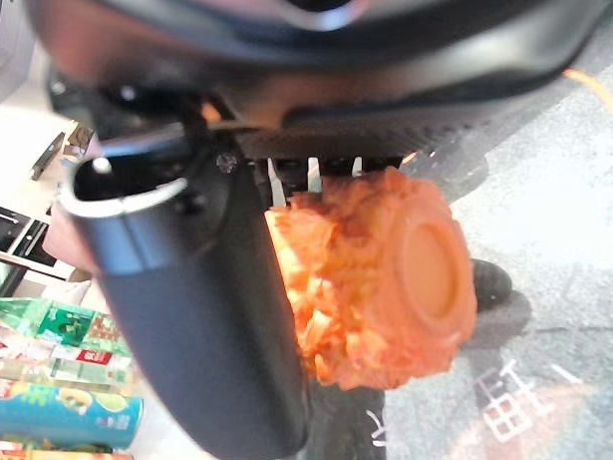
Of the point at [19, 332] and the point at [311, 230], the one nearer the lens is the point at [311, 230].
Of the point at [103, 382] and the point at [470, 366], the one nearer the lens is the point at [470, 366].
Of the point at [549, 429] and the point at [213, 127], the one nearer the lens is the point at [213, 127].
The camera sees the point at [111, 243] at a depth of five centimetres.
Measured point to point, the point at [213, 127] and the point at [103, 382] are fifty-three centimetres apart.
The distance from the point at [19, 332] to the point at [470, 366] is fifty-five centimetres.
